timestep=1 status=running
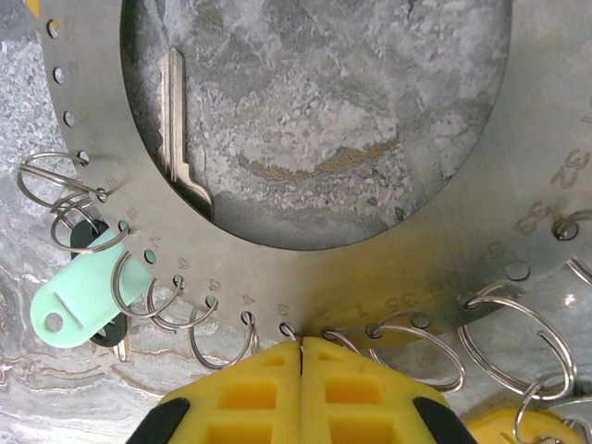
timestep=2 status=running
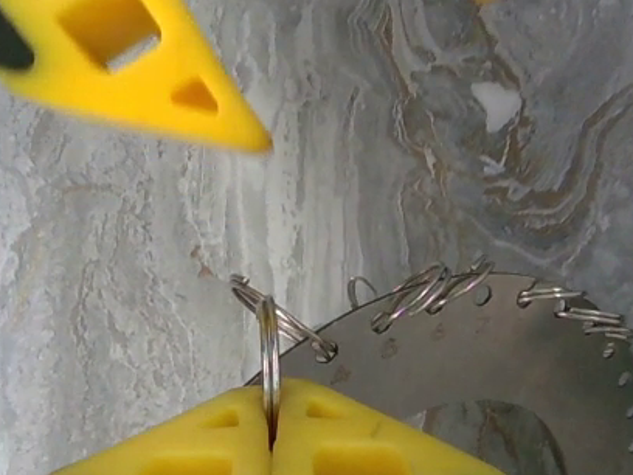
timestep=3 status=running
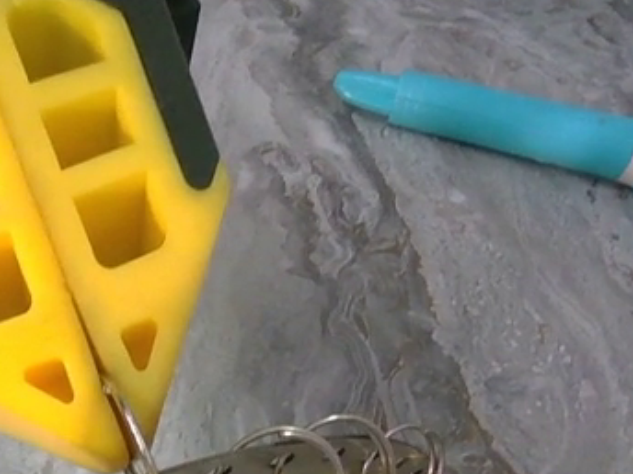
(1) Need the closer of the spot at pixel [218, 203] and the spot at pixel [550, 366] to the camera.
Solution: I'd say the spot at pixel [218, 203].
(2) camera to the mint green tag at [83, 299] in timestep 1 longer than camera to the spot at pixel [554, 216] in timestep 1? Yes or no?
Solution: Yes.
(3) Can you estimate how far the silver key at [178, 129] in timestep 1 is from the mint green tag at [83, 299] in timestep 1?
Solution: That's roughly 5.9 centimetres.
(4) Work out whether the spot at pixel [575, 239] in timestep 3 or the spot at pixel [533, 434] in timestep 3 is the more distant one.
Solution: The spot at pixel [575, 239] in timestep 3 sits farther back.
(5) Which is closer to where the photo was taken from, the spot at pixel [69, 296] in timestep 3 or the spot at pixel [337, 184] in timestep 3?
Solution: The spot at pixel [69, 296] in timestep 3, by the look of it.
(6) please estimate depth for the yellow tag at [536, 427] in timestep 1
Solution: The yellow tag at [536, 427] in timestep 1 sits about 8.3 centimetres away.
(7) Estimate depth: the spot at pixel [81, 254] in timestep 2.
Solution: Estimated at 20.3 centimetres.
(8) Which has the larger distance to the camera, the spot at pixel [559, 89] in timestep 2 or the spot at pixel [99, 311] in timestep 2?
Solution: The spot at pixel [559, 89] in timestep 2 is more distant.
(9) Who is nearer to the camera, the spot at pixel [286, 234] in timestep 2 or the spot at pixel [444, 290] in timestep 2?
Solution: the spot at pixel [444, 290] in timestep 2
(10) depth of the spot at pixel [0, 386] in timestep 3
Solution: About 8.2 centimetres.
